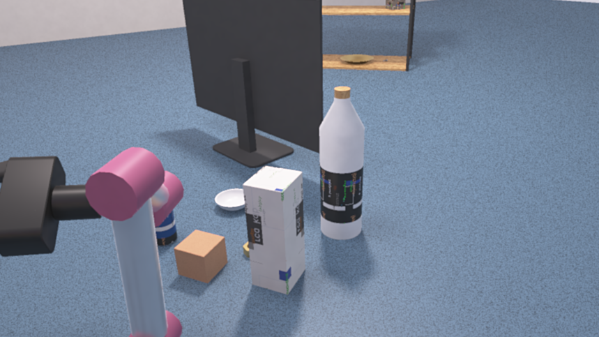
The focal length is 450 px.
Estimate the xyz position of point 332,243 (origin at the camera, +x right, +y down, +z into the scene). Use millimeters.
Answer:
(67, 156, 938)

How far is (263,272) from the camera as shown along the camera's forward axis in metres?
0.805

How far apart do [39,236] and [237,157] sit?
0.792m

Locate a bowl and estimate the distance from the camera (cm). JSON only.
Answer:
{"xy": [231, 199], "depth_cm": 110.8}

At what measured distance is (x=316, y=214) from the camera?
1.044m

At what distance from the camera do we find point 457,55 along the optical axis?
2.496 m

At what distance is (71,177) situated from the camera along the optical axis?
1260 mm

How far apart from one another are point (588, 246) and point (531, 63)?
64.34 inches

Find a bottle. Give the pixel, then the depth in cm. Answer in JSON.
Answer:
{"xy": [341, 168], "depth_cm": 87.9}

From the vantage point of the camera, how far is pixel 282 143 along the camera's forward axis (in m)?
1.436

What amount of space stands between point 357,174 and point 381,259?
172 millimetres

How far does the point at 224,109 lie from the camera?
1429 millimetres

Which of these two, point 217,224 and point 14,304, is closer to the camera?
point 14,304

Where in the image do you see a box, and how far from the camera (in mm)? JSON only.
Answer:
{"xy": [201, 256], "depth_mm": 813}

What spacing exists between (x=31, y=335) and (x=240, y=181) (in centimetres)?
59.5

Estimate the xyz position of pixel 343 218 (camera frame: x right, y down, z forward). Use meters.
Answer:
(0.089, 0.101, 0.927)

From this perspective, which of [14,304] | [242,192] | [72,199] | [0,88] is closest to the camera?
[72,199]

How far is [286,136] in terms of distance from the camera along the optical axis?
48.64 inches

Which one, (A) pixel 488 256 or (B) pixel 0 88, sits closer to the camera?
(A) pixel 488 256

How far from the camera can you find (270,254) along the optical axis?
77.9 centimetres
